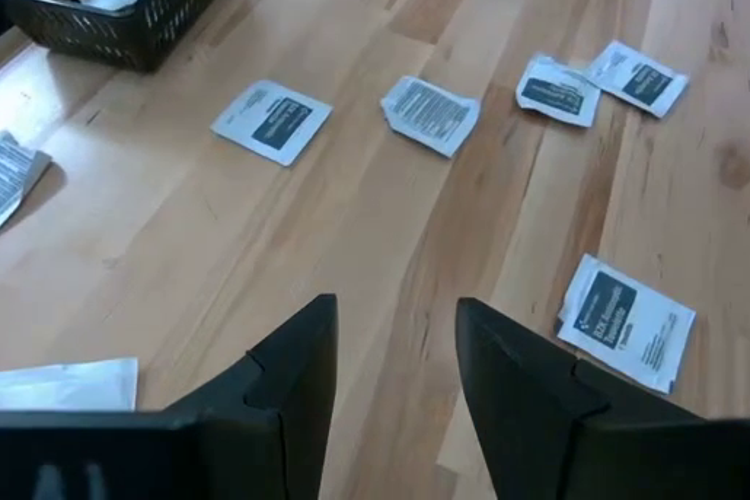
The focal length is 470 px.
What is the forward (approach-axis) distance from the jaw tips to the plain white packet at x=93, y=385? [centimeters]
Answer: 8.0 centimeters along the approach axis.
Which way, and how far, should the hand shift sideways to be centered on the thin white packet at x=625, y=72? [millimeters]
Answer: About 171 millimeters to the right.
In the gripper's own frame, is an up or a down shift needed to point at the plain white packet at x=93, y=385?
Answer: It's down in the gripper's frame.
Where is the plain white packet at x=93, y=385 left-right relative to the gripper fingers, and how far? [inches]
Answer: Probably 5.2 inches to the left.
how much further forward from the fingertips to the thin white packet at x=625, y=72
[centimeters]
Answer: Roughly 24.8 centimeters ahead of the tips.
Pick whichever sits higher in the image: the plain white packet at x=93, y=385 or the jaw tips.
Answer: In the image, the jaw tips appear higher than the plain white packet at x=93, y=385.
